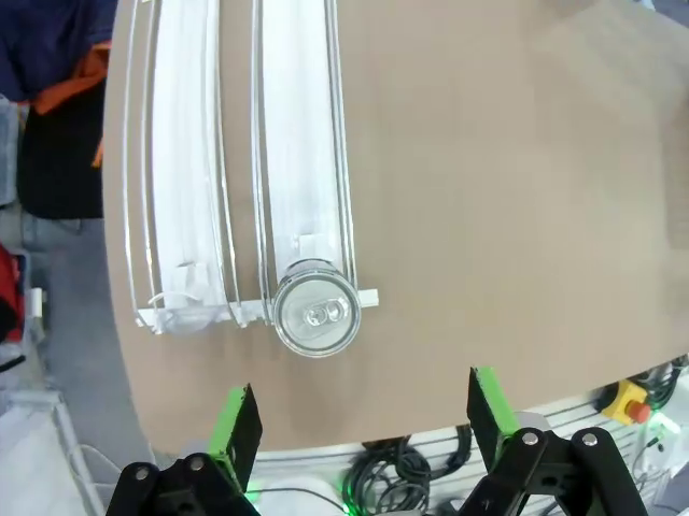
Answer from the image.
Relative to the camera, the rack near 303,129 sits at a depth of 35.8 centimeters.
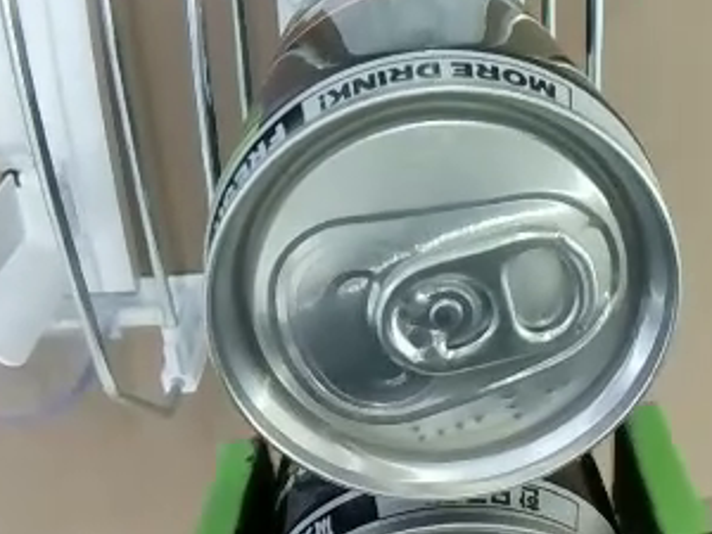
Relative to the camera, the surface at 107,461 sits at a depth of 29.9 centimeters.
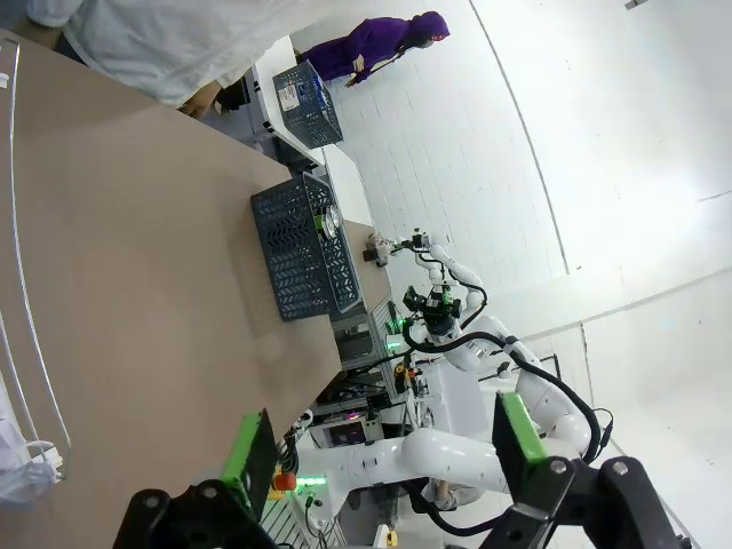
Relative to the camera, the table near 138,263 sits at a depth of 45.2 centimeters.
